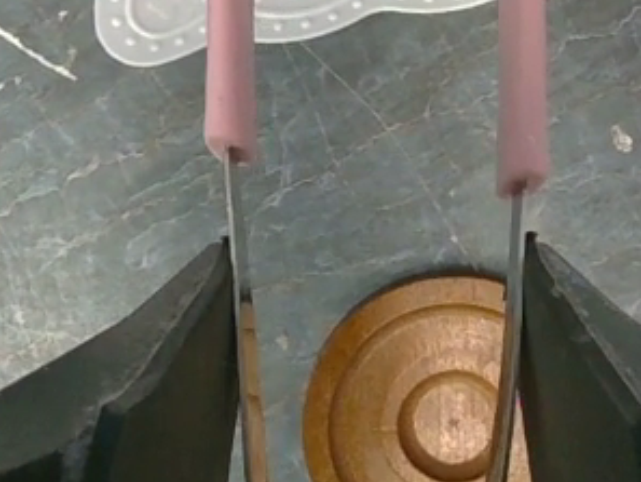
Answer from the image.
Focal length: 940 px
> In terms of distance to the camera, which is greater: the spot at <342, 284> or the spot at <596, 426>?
the spot at <342, 284>
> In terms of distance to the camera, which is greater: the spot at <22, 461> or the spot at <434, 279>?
the spot at <434, 279>
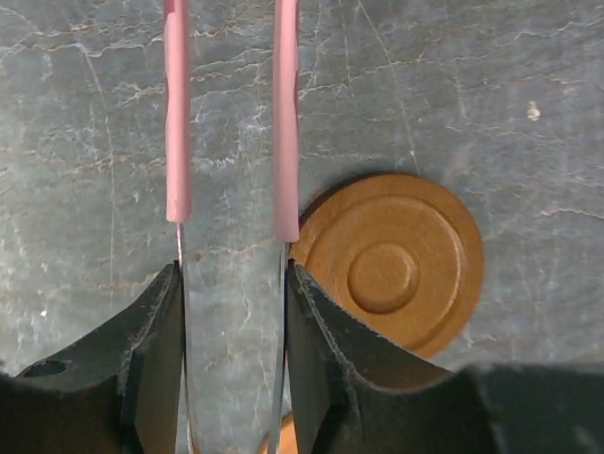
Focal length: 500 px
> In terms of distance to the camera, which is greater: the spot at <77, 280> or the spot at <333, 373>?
the spot at <77, 280>
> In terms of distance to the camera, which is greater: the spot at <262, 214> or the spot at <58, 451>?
the spot at <262, 214>
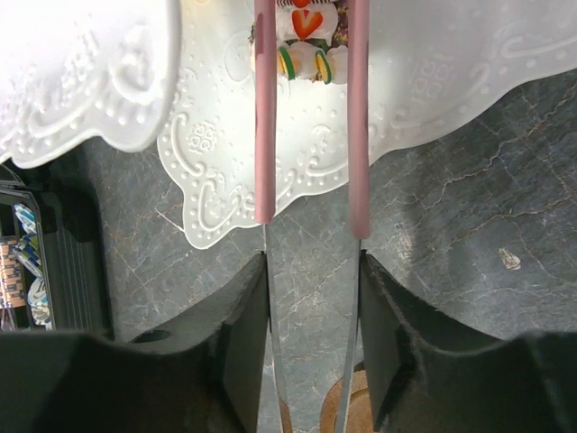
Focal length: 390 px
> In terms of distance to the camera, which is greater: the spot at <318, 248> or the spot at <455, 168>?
the spot at <318, 248>
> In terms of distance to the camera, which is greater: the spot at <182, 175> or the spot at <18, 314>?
the spot at <18, 314>
